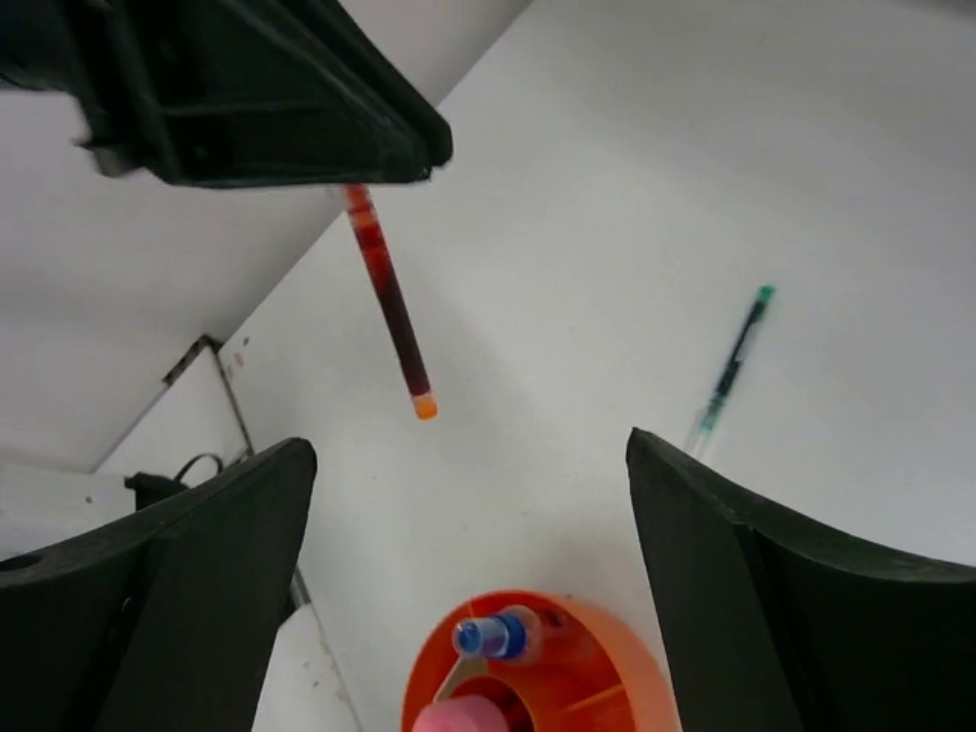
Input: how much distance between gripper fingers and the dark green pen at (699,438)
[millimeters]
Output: 310
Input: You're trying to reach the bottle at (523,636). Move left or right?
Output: right
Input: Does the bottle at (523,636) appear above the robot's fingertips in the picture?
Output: no
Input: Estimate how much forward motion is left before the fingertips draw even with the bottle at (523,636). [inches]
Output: 0.5
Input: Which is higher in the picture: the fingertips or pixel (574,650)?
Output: the fingertips
